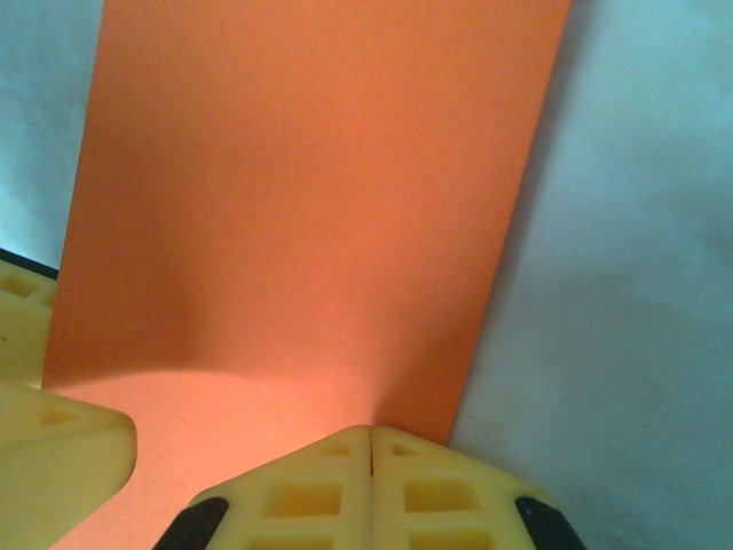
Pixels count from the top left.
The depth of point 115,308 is 11 cm.
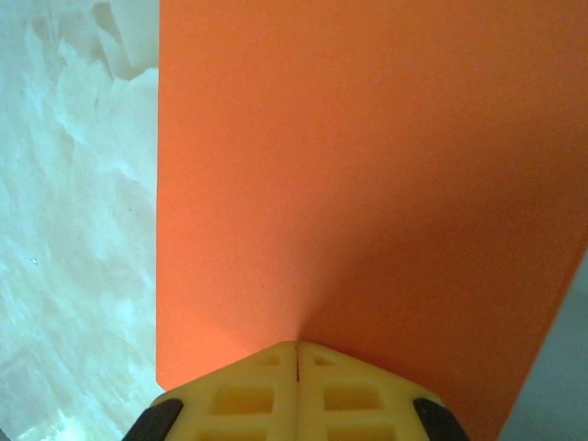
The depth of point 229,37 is 8 cm.
